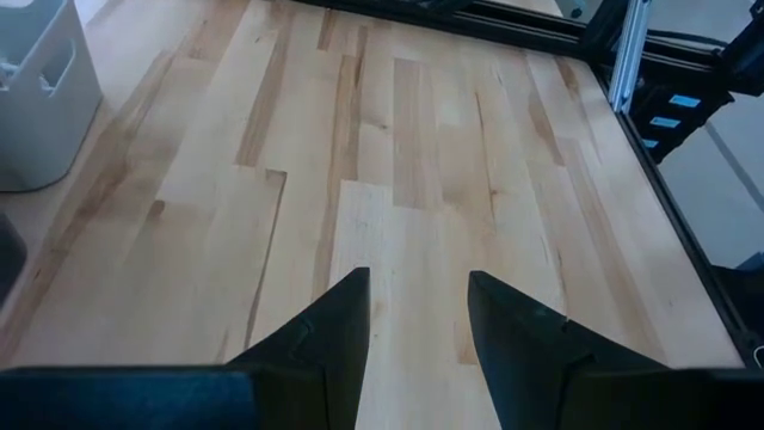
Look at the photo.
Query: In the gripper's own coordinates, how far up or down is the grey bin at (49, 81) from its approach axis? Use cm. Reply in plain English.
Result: Approximately 5.4cm up.
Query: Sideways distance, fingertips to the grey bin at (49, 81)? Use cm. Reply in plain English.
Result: Close to 22.6cm left.
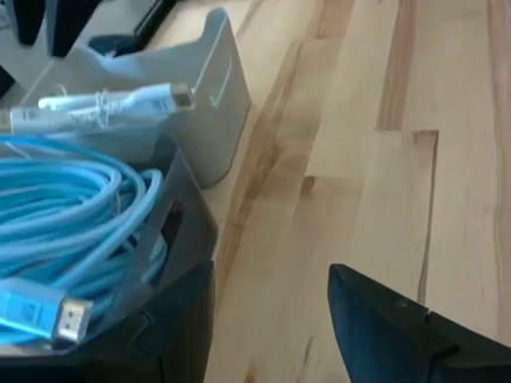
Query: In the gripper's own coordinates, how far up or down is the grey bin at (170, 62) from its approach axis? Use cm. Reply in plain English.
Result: Approximately 6.9cm up.
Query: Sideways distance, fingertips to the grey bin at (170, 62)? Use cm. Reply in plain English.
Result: Close to 7.6cm left.
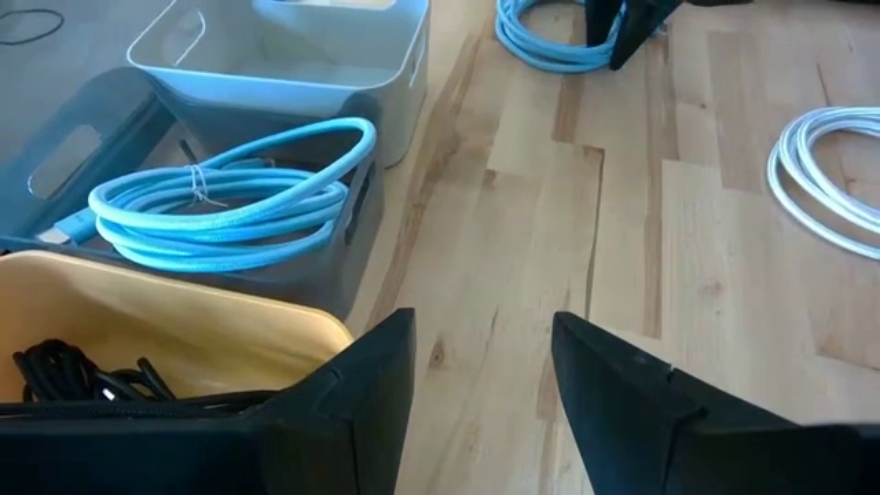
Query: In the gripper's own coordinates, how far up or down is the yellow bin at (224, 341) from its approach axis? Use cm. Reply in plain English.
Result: Approximately 6.9cm down.
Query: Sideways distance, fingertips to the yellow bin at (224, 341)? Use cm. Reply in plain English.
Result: Close to 12.7cm left.
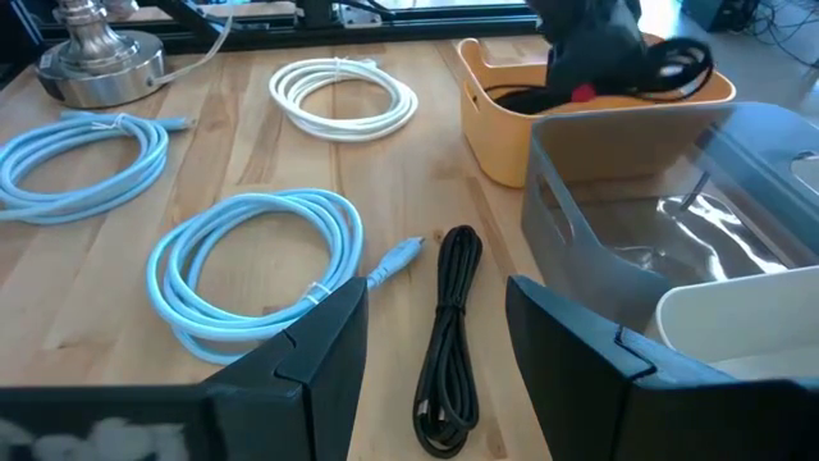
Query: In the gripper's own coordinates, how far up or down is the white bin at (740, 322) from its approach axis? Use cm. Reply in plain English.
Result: Approximately 6.4cm down.
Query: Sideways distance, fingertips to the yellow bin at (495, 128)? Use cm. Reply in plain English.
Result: Close to 5.7cm right.
